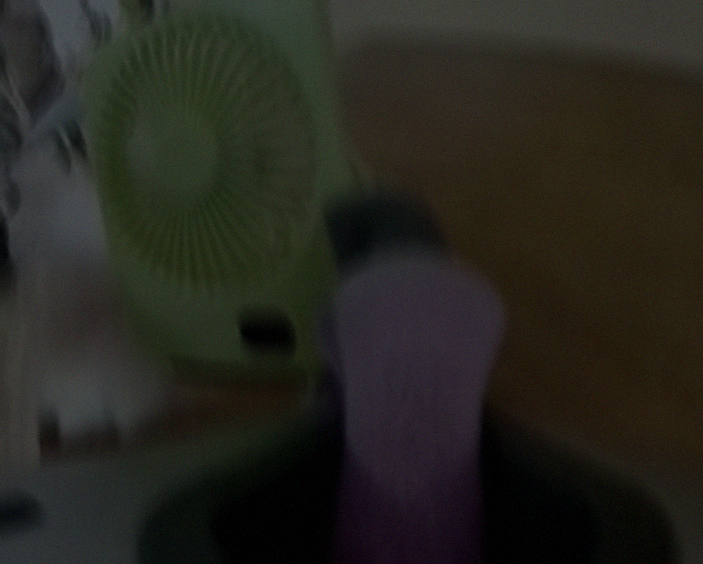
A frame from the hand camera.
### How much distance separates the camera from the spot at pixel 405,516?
8.1 centimetres

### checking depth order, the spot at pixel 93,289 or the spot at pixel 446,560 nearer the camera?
the spot at pixel 446,560

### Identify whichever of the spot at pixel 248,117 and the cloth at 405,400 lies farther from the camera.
the spot at pixel 248,117

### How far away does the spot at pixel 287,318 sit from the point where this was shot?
16.5 centimetres

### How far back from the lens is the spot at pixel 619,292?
15.6 centimetres

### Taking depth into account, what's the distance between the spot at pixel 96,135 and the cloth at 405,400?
18.4 centimetres

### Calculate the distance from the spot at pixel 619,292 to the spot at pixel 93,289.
35.0 centimetres

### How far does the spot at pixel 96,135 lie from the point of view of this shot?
16.7 centimetres

